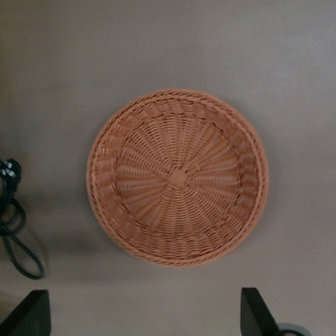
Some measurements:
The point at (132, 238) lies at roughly 57.3cm from the camera.
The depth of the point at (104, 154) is 54.5cm.
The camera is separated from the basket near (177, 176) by 57.8cm.
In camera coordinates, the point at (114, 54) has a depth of 55.6cm.
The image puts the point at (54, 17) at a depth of 55.4cm.
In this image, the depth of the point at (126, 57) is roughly 55.5cm.
